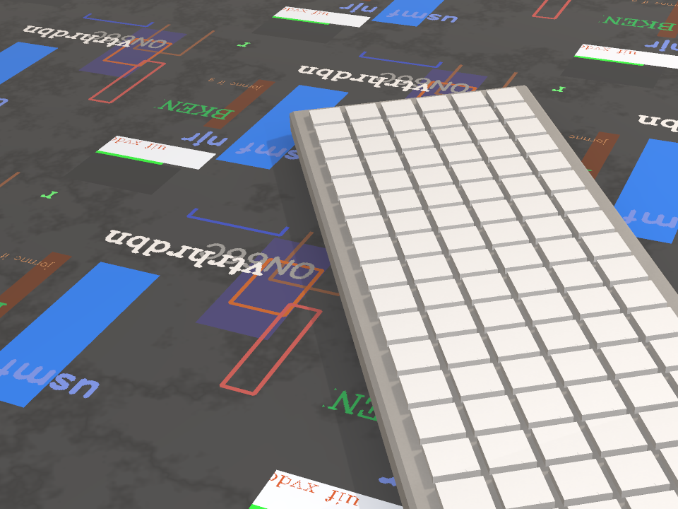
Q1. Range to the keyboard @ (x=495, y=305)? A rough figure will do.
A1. Around 0.47 metres.

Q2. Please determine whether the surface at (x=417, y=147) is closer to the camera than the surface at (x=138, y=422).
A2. no

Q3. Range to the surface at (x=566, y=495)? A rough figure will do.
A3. The camera is 0.38 metres from the surface at (x=566, y=495).

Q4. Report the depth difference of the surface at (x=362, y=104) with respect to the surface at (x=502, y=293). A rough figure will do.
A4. 0.15 metres more distance.

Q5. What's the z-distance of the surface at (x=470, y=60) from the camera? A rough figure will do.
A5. It's roughly 0.71 metres from the lens.

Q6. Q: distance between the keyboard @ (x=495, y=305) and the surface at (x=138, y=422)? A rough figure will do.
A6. That's roughly 0.14 metres.

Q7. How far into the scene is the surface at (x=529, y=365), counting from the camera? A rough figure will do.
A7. It's roughly 0.44 metres from the lens.

